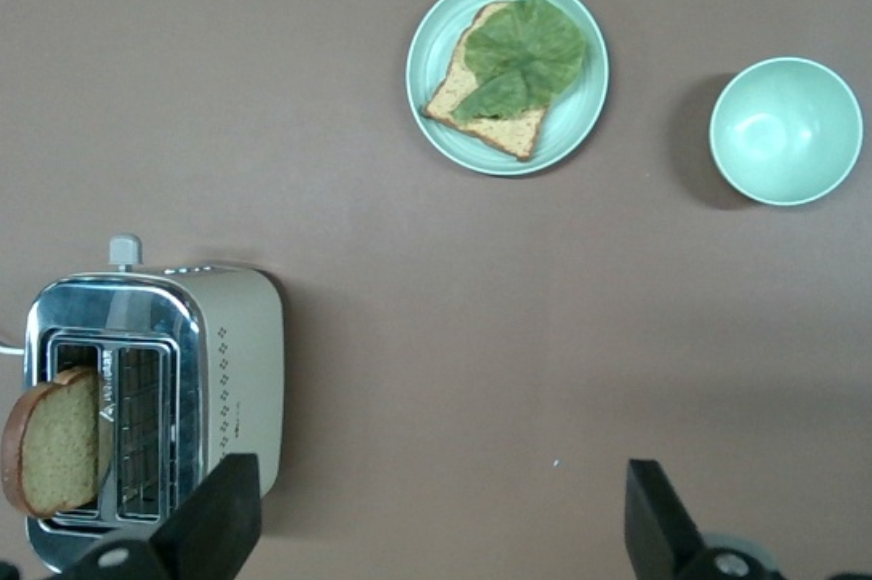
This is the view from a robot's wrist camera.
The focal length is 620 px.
1. How much reach is still needed along the approach axis to get level with the bread slice at column 48, row 443? (in cm)
Roughly 29.6 cm.
2. right of the claw: the bread slice at column 48, row 443? Write 1 for yes and 0 for no.
0
